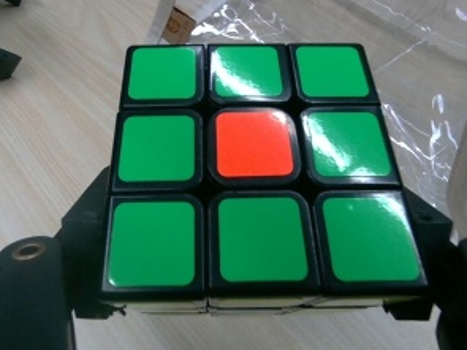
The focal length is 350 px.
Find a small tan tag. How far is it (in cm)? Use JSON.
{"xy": [176, 24], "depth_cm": 24.0}
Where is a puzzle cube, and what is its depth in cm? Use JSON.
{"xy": [258, 168], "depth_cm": 6.1}
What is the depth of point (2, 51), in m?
0.24
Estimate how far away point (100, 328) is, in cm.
17.2
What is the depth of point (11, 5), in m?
0.30
